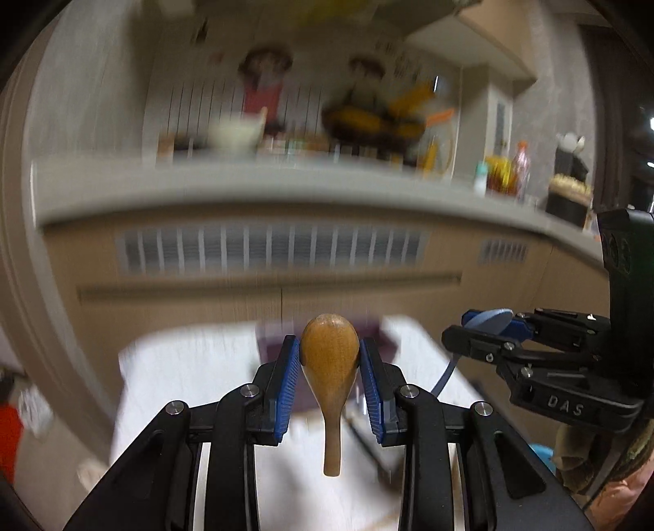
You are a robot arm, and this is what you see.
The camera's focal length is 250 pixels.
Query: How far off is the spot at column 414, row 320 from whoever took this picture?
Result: Measured from the camera, the spot at column 414, row 320 is 0.587 metres away.
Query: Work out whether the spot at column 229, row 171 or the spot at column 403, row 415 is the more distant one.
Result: Measured from the camera, the farther of the spot at column 229, row 171 and the spot at column 403, row 415 is the spot at column 229, row 171.
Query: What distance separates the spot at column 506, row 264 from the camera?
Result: Measured from the camera, the spot at column 506, row 264 is 0.624 metres away.
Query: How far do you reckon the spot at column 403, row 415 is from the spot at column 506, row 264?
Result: The 3D distance between the spot at column 403, row 415 and the spot at column 506, row 264 comes to 0.763 metres.
